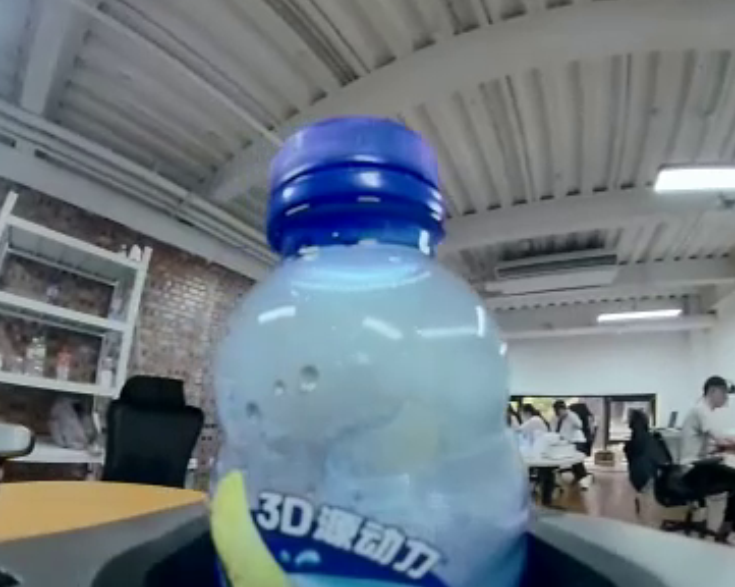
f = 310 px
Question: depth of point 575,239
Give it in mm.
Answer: 2976 mm.

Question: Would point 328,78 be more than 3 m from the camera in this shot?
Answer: No.

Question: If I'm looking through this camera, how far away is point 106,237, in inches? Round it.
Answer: 80 in.

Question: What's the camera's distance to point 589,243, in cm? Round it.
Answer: 299 cm.

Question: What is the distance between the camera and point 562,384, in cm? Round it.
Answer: 408 cm.

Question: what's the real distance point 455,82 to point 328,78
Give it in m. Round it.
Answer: 0.75 m.

